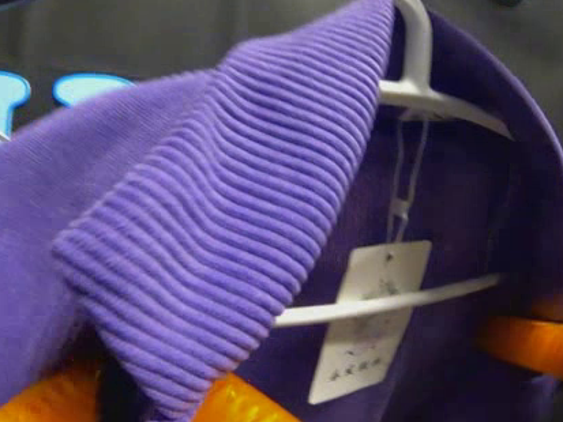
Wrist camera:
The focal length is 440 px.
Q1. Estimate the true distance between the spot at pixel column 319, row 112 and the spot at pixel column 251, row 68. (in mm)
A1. Approximately 21 mm.

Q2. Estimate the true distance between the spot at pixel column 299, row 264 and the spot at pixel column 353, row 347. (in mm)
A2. Approximately 116 mm.

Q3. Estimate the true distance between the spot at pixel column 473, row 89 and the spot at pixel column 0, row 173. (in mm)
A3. Approximately 175 mm.

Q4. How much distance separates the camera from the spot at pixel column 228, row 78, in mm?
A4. It's 98 mm away.

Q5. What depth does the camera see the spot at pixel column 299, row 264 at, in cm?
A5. The depth is 9.2 cm.

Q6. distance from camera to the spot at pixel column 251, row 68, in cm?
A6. The spot at pixel column 251, row 68 sits about 9.9 cm away.

